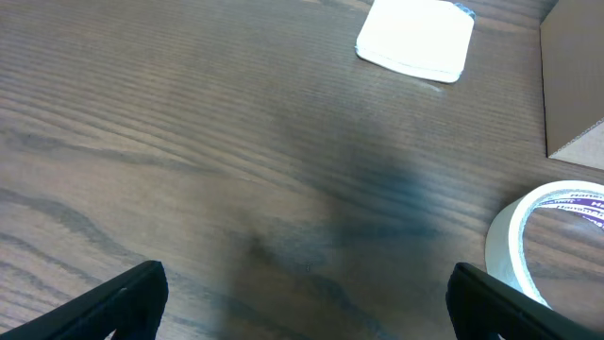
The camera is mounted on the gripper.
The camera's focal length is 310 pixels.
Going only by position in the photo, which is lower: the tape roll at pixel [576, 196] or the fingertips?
The fingertips
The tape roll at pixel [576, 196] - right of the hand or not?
Yes
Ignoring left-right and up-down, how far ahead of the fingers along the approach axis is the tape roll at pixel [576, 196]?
About 0.076 m
